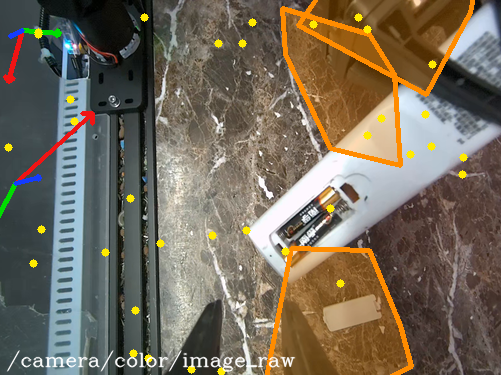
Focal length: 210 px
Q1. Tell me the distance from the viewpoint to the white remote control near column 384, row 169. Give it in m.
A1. 0.116 m

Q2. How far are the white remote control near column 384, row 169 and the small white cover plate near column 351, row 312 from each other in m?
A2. 0.189 m

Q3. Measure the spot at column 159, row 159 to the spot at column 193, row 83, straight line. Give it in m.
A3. 0.109 m

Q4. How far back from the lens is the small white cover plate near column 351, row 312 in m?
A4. 0.234 m

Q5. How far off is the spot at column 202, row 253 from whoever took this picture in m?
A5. 0.254 m

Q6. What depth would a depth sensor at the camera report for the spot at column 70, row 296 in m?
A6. 0.244 m

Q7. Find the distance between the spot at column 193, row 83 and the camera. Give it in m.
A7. 0.294 m

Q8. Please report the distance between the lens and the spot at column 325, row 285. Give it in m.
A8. 0.246 m

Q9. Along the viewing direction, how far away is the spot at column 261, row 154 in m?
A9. 0.275 m

